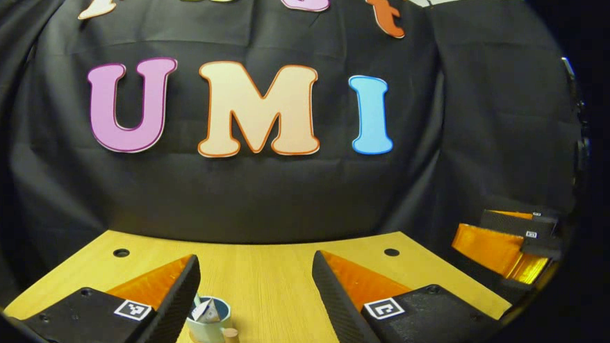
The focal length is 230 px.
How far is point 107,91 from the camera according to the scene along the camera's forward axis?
16.14 inches

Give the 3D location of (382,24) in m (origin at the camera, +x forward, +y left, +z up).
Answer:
(0.701, -0.372, 0.677)

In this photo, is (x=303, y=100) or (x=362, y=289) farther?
(x=303, y=100)

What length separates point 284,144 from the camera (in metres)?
0.64

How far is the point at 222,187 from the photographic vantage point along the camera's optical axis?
606 millimetres

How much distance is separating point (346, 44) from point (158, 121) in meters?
0.68

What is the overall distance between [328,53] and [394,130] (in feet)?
1.24

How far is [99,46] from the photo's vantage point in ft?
1.20

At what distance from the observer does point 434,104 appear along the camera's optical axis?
0.79m

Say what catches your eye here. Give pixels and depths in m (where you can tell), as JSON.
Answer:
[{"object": "crumpled toothpaste tube", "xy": [208, 310]}, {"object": "wooden desktop", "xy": [272, 294], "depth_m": 0.429}, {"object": "short wooden peg", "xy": [231, 340]}]

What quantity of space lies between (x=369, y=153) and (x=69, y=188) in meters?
1.03

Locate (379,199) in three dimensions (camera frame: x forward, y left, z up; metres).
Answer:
(0.798, -0.284, -0.120)

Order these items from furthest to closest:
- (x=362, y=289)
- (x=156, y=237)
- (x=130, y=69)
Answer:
1. (x=156, y=237)
2. (x=130, y=69)
3. (x=362, y=289)

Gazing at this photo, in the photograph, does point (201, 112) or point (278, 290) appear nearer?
point (278, 290)

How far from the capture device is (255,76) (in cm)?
58.2

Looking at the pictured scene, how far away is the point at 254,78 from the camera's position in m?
0.58

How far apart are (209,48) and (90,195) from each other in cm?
66.7

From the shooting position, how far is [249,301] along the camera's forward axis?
0.39m
